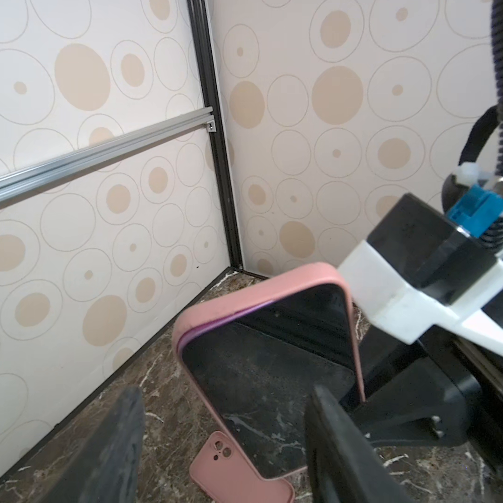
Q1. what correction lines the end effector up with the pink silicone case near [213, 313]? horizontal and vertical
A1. 0.003 meters to the left and 0.004 meters up to line up with the pink silicone case near [213, 313].

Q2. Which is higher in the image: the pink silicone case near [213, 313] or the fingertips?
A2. The pink silicone case near [213, 313] is higher in the image.

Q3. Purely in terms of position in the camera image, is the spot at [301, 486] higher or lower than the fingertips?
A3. The spot at [301, 486] is lower in the camera image.

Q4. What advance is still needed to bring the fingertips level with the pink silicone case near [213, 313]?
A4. The pink silicone case near [213, 313]: 0.033 meters.

